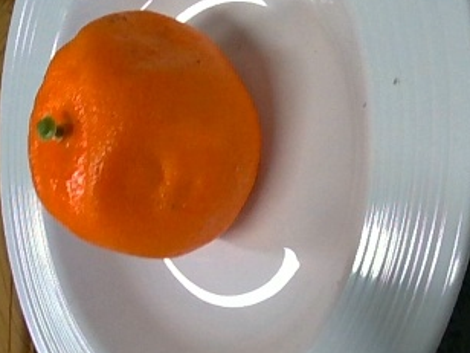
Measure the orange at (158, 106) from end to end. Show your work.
True size ~ 7.1 cm
Edges: (101, 244), (192, 27)
Apparent size = sqrt((192 - 101)**2 + (244 - 27)**2) = 235 px
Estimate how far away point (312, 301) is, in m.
0.176
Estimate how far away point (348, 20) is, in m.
0.144
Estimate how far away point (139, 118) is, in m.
0.163
